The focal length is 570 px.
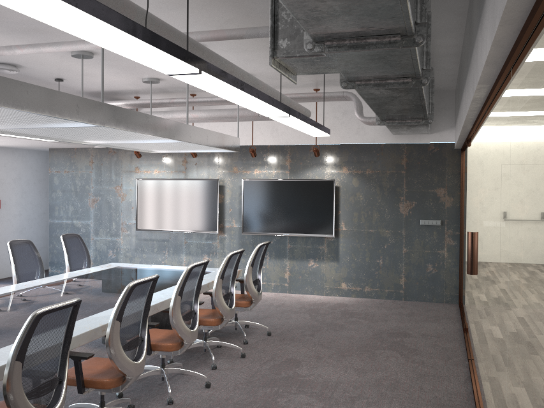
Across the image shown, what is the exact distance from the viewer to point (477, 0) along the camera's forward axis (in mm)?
3566

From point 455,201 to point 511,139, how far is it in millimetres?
6340

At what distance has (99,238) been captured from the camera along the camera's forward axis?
421 inches

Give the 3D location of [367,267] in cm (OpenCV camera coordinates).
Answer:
(157, 104, 928)

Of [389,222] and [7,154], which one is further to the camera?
[7,154]

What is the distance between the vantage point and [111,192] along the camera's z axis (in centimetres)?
1061

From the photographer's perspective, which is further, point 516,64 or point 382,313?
point 382,313

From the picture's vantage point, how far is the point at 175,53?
294cm

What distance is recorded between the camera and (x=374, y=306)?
8.68m

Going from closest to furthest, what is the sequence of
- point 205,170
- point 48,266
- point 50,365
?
point 50,365, point 205,170, point 48,266

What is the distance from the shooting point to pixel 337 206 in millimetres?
9399

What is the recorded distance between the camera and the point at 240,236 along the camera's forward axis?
990 centimetres

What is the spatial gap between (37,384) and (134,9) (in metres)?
2.25

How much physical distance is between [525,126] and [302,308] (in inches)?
253

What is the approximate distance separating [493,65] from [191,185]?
24.8 feet

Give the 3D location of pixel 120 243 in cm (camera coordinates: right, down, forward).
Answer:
(-282, 74, 1058)

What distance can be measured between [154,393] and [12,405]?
6.81ft

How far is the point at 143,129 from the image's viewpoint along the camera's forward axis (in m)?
5.26

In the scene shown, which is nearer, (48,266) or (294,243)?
(294,243)

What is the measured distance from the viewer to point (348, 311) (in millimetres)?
8300

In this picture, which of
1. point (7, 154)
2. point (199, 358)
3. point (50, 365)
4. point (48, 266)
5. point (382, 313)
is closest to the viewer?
point (50, 365)

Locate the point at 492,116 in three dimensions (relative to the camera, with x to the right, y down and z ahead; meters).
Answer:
(1.49, -0.59, 3.81)

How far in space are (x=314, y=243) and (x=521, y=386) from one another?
7.19 metres
